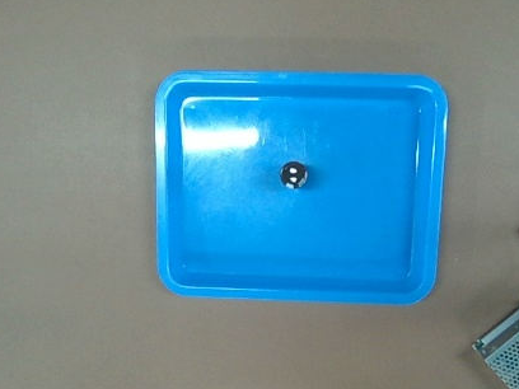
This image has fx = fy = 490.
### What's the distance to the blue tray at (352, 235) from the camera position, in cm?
61.0

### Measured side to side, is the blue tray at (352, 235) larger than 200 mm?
yes

